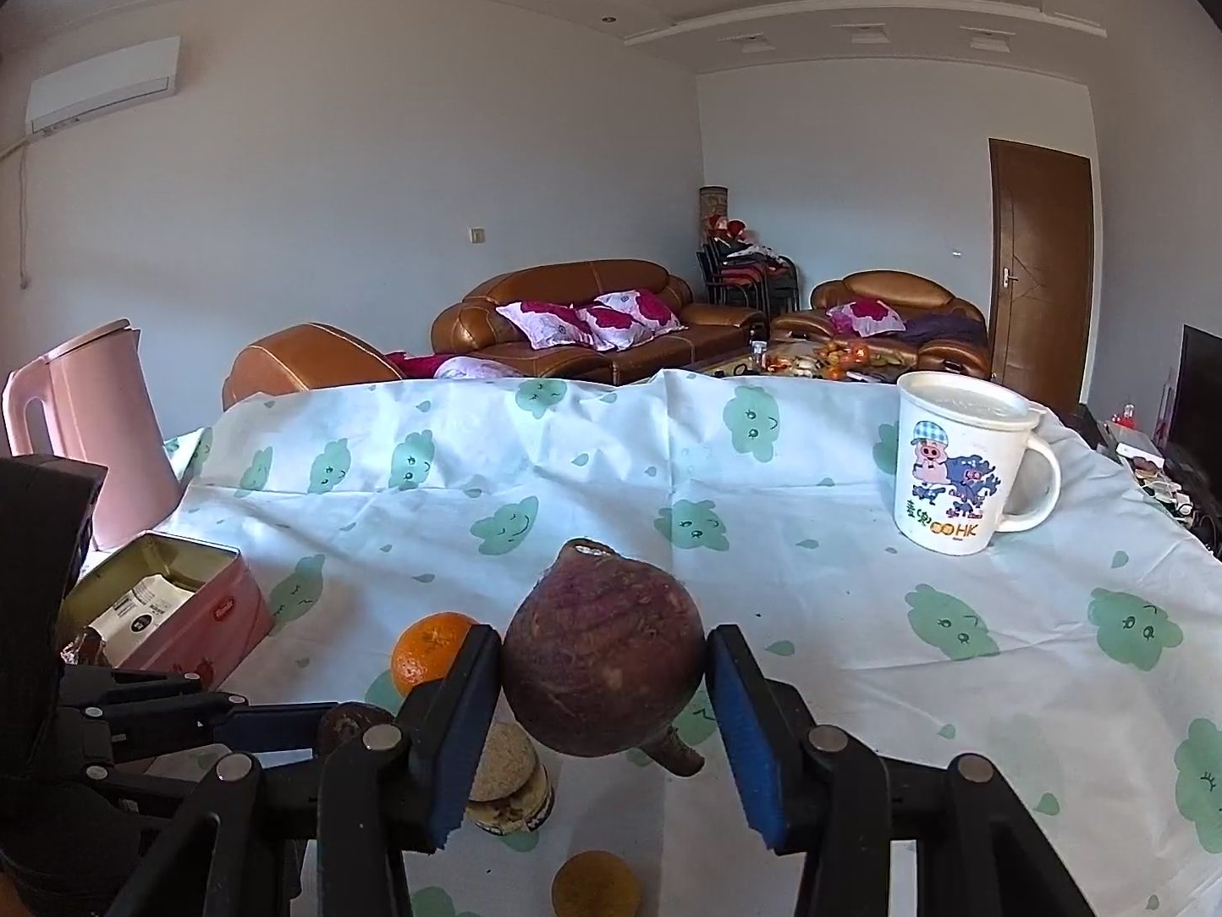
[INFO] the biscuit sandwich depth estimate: 14.4 centimeters.
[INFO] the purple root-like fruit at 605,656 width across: 4.4 centimeters.
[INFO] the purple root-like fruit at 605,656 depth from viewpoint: 9.9 centimeters.
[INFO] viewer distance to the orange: 19.3 centimeters.
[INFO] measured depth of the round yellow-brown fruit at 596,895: 11.5 centimeters.
